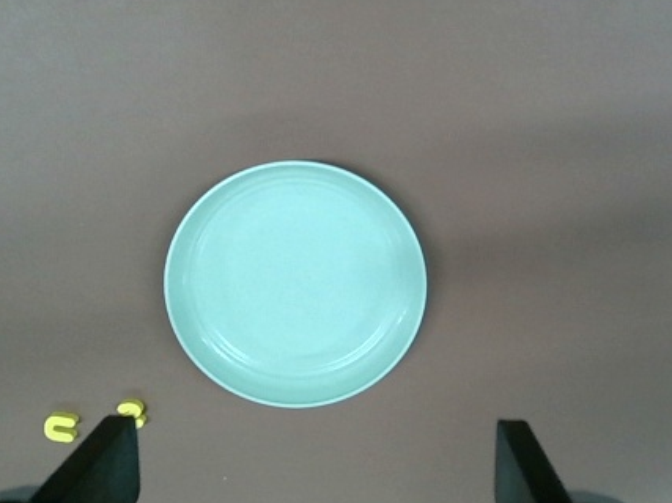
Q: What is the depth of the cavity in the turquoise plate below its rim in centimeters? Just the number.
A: 2.1
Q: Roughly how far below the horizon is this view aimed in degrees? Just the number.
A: 73
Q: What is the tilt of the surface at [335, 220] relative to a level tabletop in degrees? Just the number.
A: 1
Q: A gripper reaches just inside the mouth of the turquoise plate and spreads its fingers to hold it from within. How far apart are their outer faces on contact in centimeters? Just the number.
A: 18.8
